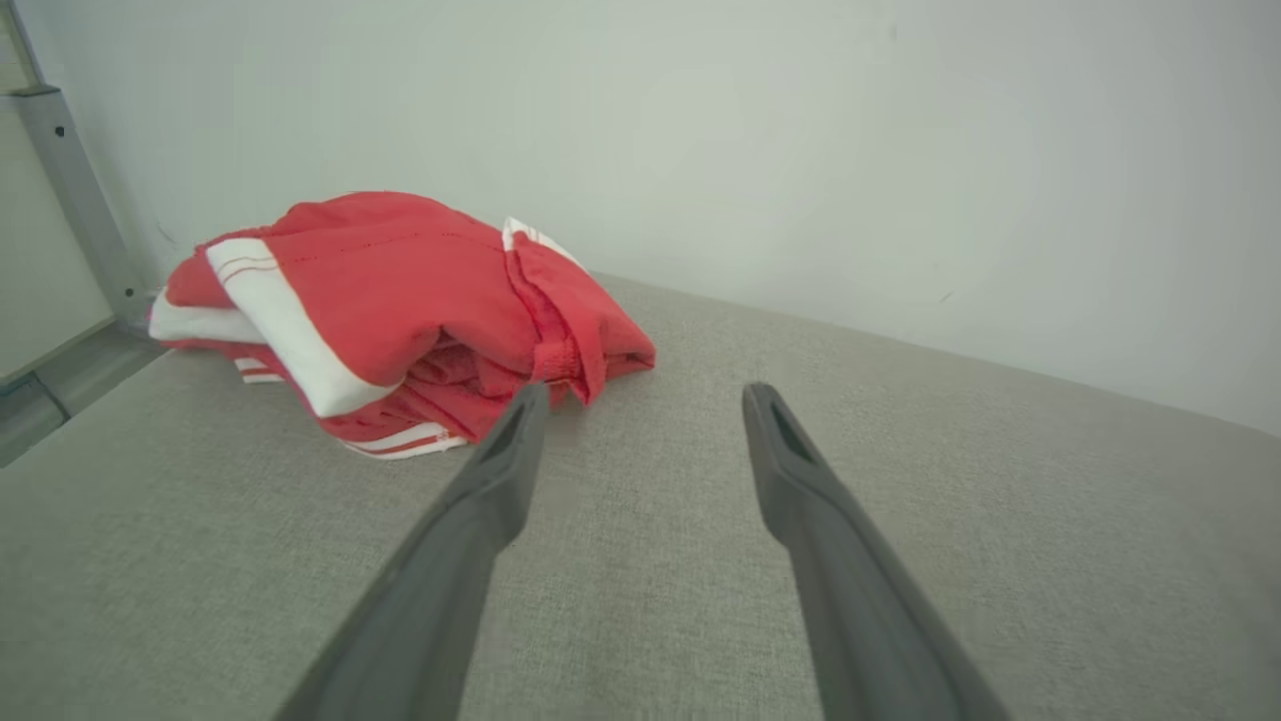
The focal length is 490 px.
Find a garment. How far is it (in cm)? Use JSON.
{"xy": [406, 308], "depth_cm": 17.4}
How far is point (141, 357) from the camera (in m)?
0.70
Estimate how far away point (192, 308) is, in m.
0.19
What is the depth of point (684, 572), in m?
0.21
